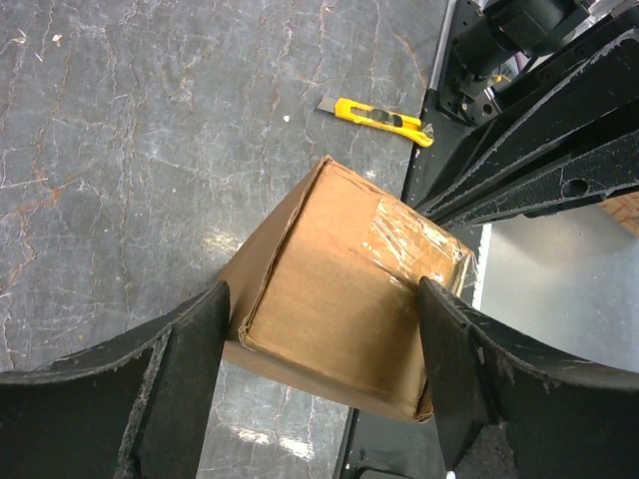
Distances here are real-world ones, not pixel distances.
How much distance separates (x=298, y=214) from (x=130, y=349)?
2.63 inches

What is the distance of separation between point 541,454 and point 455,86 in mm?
511

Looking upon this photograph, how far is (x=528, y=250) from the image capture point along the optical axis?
20.00 inches

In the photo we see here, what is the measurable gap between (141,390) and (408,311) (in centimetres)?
9.4

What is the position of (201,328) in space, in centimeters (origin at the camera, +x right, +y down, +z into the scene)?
(-3.6, 2.5, 11.3)

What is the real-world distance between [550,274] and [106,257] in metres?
0.517

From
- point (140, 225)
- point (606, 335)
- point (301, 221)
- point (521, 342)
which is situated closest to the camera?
point (521, 342)

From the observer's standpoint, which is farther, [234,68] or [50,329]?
[234,68]

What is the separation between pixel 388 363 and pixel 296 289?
0.042m

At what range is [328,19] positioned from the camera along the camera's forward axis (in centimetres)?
44.8

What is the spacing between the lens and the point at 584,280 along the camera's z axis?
1.779 feet

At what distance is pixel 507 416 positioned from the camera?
2.99 inches

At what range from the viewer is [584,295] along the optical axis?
21.09 inches

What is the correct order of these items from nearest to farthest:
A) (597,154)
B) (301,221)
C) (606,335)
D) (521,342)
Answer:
(521,342)
(301,221)
(597,154)
(606,335)

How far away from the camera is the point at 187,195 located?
341mm

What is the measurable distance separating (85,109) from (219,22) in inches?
6.23

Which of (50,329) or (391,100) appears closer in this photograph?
(50,329)

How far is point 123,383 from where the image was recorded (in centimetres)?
7.3

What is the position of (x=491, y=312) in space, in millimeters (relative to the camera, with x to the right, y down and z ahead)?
(196, 85, 460)

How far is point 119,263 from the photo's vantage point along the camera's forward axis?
309mm

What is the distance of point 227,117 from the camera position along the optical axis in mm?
371

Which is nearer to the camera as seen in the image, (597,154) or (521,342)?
(521,342)

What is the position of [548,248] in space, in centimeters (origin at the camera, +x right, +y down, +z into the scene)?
(30.1, 1.1, 52.5)
